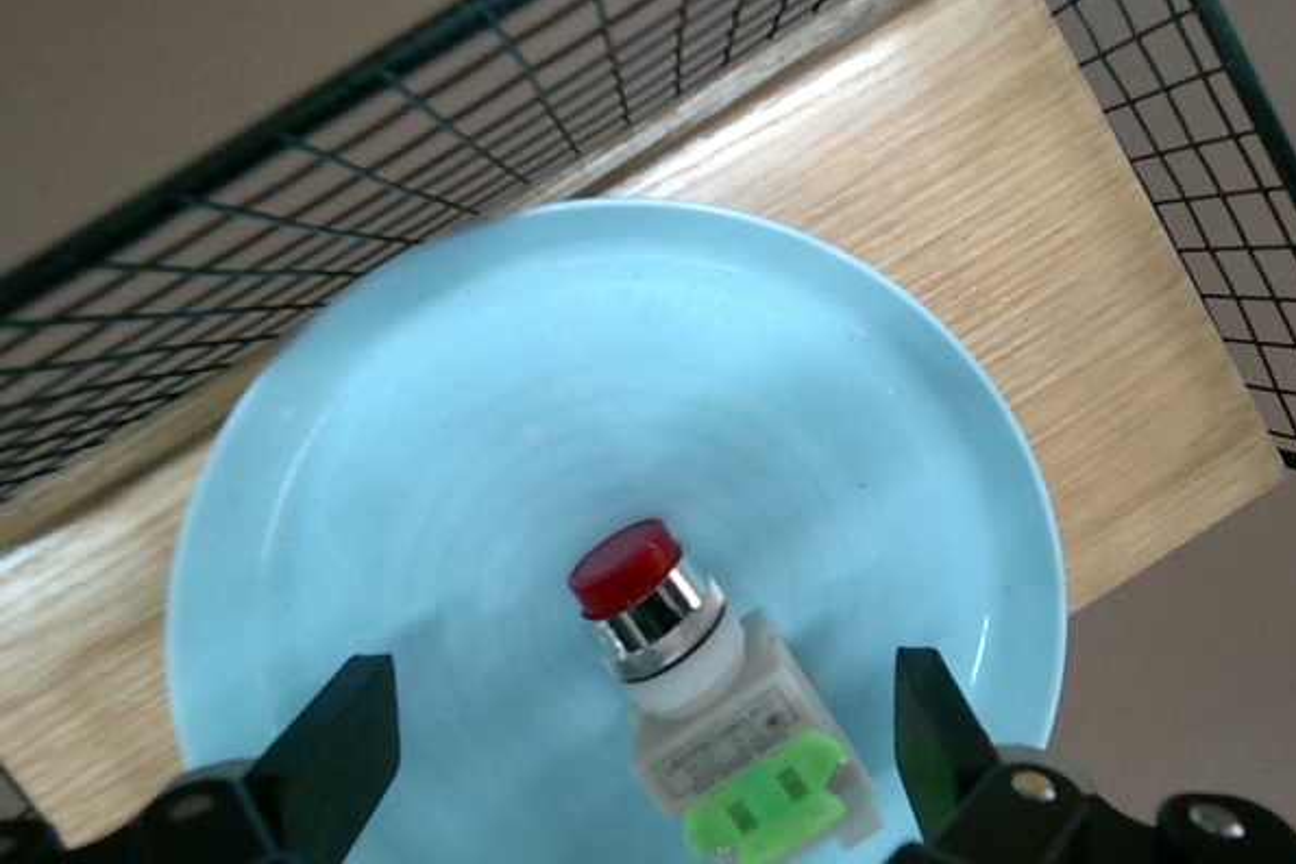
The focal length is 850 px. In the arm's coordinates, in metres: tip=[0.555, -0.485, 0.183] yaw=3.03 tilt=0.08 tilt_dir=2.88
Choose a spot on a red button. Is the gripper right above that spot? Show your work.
Red button: at (637, 558)
Spot straight below the gripper: (650, 666)
Offset right in the picture ≈ -0.002 m
Offset up in the picture ≈ 0.021 m
Picture right, in the arm's axes = (cos(yaw), sin(yaw)) = (cos(3.03), sin(3.03)) = (-0.994, 0.111)
Picture up, in the arm's axes = (-sin(yaw), cos(yaw)) = (-0.111, -0.994)
Move = offset right * picture right + offset up * picture up = -0.002 * (-0.994, 0.111) + 0.021 * (-0.111, -0.994) = (0.000, -0.021) m
Goal = tip + move = (0.555, -0.485) + (0.000, -0.021) = (0.555, -0.506) m
Length of the move = sqrt(0.000^2 + (-0.021)^2) = 0.021 m
Lined up (within 0.02 m)? 0.021 >= 0.02, so no
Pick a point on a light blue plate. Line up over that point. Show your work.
Light blue plate: at (563, 373)
Spot straight below the gripper: (650, 666)
Offset right in the picture ≈ -0.017 m
Offset up in the picture ≈ 0.055 m
Picture right, in the arm's axes = (cos(yaw), sin(yaw)) = (cos(3.03), sin(3.03)) = (-0.994, 0.111)
Picture up, in the arm's axes = (-sin(yaw), cos(yaw)) = (-0.111, -0.994)
Move = offset right * picture right + offset up * picture up = -0.017 * (-0.994, 0.111) + 0.055 * (-0.111, -0.994) = (0.011, -0.057) m
Goal = tip + move = (0.555, -0.485) + (0.011, -0.057) = (0.566, -0.542) m
Length of the move = sqrt(0.011^2 + (-0.057)^2) = 0.058 m
Lined up already (within 0.02 m)? 0.058 >= 0.02, so no
